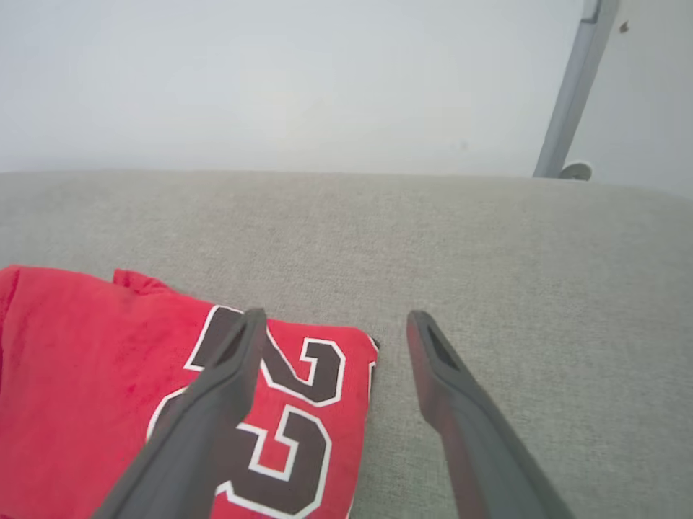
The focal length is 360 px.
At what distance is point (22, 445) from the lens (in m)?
0.173

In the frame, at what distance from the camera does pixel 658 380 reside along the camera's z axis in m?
0.204

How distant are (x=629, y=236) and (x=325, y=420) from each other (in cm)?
28.8

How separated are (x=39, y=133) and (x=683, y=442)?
0.887 meters

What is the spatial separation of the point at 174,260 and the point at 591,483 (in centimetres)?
30.6

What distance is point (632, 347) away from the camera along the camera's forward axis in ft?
0.719

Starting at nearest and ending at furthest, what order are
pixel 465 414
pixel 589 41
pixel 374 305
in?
pixel 465 414
pixel 374 305
pixel 589 41

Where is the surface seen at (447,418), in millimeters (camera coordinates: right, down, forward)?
(21, 33, 74)

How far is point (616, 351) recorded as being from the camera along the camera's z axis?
21.7 centimetres

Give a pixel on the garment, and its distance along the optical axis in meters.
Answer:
(87, 375), 0.176 meters

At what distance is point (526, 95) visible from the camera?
0.450 metres

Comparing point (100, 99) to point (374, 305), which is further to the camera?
point (100, 99)

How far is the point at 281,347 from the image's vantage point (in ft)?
0.639

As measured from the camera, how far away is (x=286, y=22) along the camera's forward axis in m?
0.430

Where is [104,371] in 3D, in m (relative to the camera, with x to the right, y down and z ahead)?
(-0.123, 0.057, 0.175)

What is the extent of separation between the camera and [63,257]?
0.310m

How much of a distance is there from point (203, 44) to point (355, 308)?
17.01 inches

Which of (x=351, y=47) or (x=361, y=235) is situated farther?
(x=351, y=47)

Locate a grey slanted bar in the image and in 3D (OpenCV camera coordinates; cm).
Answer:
[574,86], at (28.3, -21.4, 44.4)
